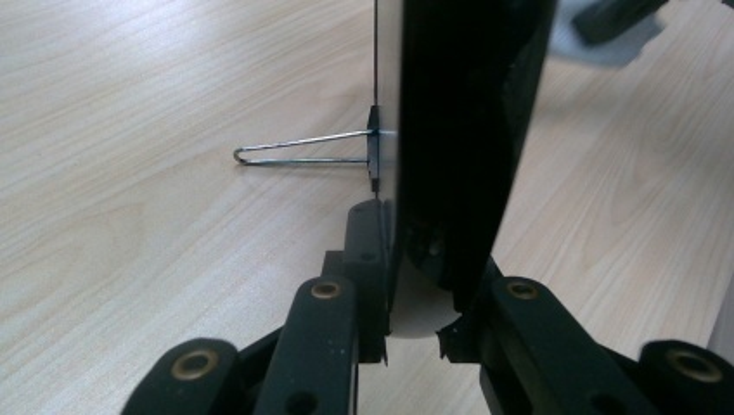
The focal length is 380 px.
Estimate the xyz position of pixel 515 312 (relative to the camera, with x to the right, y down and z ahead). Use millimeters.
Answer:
(26, 18, 66)

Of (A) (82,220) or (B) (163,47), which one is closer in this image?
(A) (82,220)

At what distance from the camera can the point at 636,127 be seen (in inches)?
10.59

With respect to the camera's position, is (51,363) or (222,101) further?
(222,101)

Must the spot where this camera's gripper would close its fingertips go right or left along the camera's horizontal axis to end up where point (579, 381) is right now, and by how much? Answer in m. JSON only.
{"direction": "right", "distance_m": 0.019}

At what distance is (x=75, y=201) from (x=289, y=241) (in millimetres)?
101

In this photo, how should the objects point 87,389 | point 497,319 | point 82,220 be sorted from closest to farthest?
point 497,319, point 87,389, point 82,220

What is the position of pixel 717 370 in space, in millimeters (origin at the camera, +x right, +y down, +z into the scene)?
(51, 24, 54)

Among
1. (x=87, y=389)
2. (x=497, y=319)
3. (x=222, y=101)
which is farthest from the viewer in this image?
(x=222, y=101)

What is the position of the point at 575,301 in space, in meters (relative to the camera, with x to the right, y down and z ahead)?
(0.109, 0.049, 0.196)

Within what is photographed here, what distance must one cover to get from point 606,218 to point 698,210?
73 mm

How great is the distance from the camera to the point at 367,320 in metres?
0.077

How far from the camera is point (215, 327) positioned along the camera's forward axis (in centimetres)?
16.0

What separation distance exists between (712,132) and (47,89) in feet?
1.438

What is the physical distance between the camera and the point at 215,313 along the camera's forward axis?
0.163 meters

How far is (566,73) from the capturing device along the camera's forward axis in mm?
283

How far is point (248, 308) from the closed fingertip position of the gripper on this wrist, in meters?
0.089

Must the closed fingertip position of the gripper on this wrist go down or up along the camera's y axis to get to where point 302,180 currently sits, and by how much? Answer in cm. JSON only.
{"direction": "up", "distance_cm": 2.2}

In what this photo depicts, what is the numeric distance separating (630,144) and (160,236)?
298mm

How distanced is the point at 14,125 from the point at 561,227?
11.58 inches

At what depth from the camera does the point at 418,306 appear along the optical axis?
7.0 centimetres

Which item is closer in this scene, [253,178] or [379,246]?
[379,246]

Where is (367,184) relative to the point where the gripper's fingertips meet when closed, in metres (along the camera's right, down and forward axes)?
(-0.009, -0.020, 0.093)

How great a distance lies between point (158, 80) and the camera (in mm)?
213

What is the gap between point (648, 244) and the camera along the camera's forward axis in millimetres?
222

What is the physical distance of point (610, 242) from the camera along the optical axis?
21.8 centimetres

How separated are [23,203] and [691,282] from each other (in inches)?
13.73
